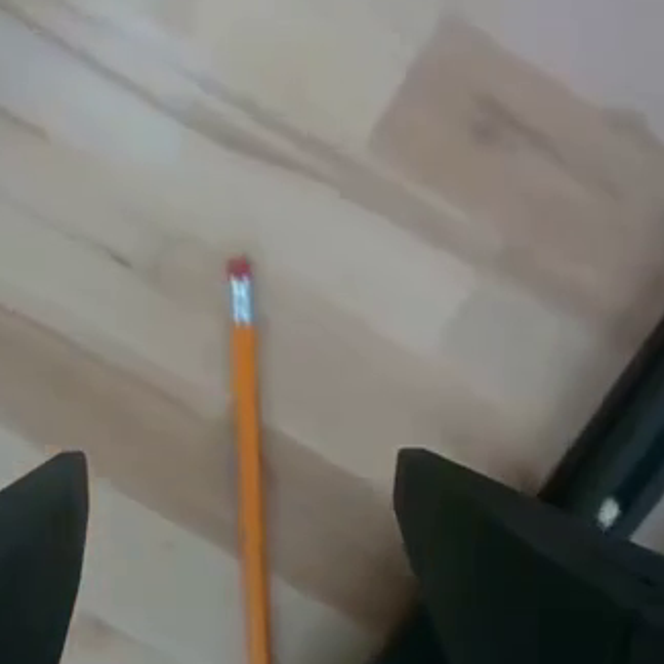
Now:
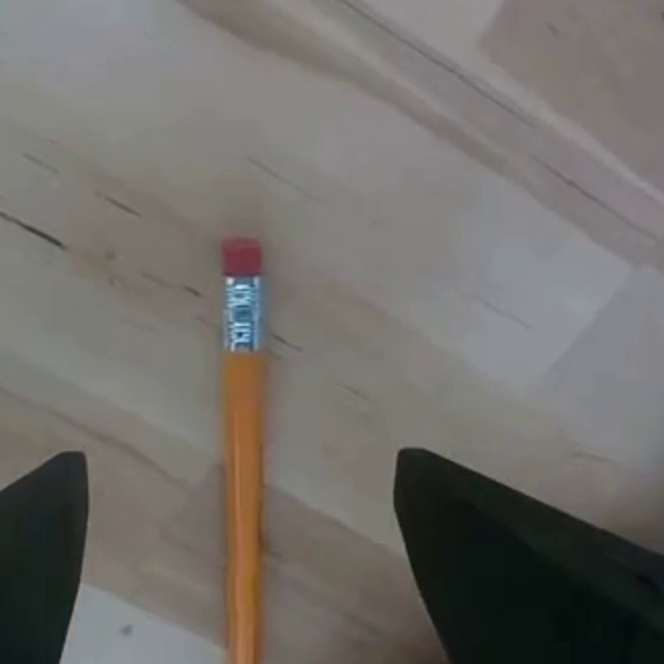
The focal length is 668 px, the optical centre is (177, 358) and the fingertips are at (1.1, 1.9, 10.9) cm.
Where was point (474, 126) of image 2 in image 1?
[368, 193]
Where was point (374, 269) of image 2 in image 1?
[318, 274]
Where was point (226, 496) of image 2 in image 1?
[235, 433]
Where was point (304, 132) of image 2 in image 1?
[269, 196]
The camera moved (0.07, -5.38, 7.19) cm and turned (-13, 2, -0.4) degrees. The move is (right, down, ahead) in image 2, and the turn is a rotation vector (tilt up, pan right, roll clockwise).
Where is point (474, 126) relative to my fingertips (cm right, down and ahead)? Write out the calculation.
In image 1: (368, 193)
Lens distortion: small
Corrected for the turn = (368, 193) rotated by (13, -2, 0.4) degrees = (360, 24)
Disparity in x = 360 - 474 = -114 px
Pixels from centre = 360 - 177 = 183 px
Depth = (focal length * move right - pixels from centre * move ahead) / disparity = (668 * 0.07 - 183 * 7.19) / (-114) = (46.76 - 1315.77) / (-114) = -1269.01 / (-114) = 11.1 cm
Right of the camera = (x - centre x) * depth / focal length = (474 - 177) * 11.1 / 668 = 4.9 cm
Down from the camera = (y - centre y) * depth / focal length = (126 - 358) * 11.1 / 668 = -3.9 cm
From the fingertips = (right, down, depth) - fingertips = (4.9, -3.9, 11.1) - (1.1, 1.9, 10.9) = (3.8, -5.8, 0.2) cm
Between the fingers? no
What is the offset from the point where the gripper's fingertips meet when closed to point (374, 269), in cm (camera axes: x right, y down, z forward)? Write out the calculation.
In image 1: (318, 274)
Lens distortion: small
Corrected for the turn = (318, 274) rotated by (13, -2, 0.4) degrees = (302, 115)
Disparity in y = 115 - 269 = -154 px
Pixels from centre = 115 - 358 = -243 px
Depth = (focal length * move down - pixels from centre * move ahead) / disparity = (668 * (-5.38) - (-243) * 7.19) / (-154) = (-3593.84 - (-1747.17)) / (-154) = -1846.67 / (-154) = 12.0 cm
Right of the camera = (x - centre x) * depth / focal length = (374 - 177) * 12.0 / 668 = 3.5 cm
Down from the camera = (y - centre y) * depth / focal length = (269 - 358) * 12.0 / 668 = -1.6 cm
From the fingertips = (right, down, depth) - fingertips = (3.5, -1.6, 12.0) - (1.1, 1.9, 10.9) = (2.4, -3.5, 1.1) cm
Between the fingers? no
